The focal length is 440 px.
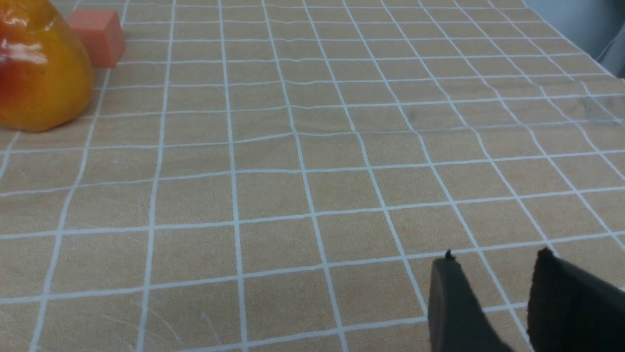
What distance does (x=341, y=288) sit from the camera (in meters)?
0.242

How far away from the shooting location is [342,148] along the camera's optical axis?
0.331 meters

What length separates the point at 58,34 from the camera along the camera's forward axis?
29.5 centimetres

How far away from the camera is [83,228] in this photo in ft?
0.850

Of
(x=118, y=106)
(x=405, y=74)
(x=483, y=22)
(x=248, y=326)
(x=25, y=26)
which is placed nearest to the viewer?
(x=248, y=326)

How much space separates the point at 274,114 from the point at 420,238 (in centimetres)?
16.0

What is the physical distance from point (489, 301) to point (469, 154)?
13.1 cm

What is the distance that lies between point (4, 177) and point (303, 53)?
0.898ft

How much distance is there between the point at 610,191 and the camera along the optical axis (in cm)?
32.3

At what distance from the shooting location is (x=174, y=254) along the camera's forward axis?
0.250 metres

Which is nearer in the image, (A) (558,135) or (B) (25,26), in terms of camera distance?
(B) (25,26)

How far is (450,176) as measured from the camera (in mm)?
317

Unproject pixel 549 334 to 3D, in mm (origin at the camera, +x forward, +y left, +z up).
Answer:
(107, -55, -36)

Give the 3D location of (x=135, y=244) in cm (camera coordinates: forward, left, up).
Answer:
(25.3, 10.6, -3.5)

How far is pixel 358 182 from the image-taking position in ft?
1.001

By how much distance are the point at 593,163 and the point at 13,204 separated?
40.5 cm

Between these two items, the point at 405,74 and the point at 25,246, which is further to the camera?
the point at 405,74

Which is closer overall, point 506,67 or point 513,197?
point 513,197

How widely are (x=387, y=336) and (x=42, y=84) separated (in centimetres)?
26.6

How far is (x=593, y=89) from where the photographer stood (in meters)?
0.437

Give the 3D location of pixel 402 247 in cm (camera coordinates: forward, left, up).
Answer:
(26.6, -4.8, -3.8)

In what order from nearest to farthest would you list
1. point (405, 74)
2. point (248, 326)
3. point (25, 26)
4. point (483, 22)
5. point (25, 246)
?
point (248, 326) → point (25, 246) → point (25, 26) → point (405, 74) → point (483, 22)

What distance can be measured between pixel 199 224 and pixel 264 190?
1.91 inches
